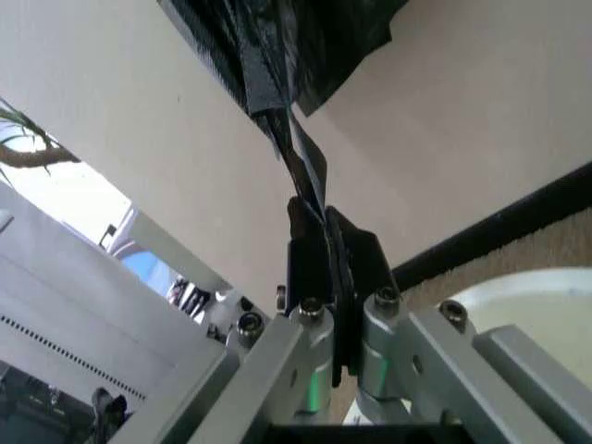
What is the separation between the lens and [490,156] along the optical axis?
1.348ft

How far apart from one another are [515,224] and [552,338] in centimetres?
33.6

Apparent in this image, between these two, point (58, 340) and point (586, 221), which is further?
point (58, 340)

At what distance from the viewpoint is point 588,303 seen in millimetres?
151

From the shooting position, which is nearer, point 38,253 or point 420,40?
point 420,40

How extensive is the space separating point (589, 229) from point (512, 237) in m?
0.087

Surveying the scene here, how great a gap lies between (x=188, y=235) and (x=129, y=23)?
13.88 inches

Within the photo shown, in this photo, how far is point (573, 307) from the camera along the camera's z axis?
0.158 metres

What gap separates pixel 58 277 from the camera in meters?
1.106

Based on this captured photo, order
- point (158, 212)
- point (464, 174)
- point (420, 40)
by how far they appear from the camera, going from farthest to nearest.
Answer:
point (158, 212), point (464, 174), point (420, 40)

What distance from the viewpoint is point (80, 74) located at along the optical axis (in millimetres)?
504

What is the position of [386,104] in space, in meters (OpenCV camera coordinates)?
(0.127, -0.122, 0.407)

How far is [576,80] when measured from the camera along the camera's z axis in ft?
1.100

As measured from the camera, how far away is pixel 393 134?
0.427 m

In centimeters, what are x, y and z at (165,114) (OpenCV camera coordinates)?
(-21.7, -14.1, 50.9)

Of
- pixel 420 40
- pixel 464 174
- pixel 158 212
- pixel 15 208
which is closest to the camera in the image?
pixel 420 40

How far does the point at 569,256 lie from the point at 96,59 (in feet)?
2.401

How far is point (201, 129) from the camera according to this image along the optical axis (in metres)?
0.509

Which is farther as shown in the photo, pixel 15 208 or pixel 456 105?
pixel 15 208

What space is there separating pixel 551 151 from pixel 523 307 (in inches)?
12.24

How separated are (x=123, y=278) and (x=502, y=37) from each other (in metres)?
1.329

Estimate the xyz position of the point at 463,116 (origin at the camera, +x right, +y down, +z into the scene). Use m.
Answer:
(0.224, -0.107, 0.388)

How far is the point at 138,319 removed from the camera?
48.54 inches
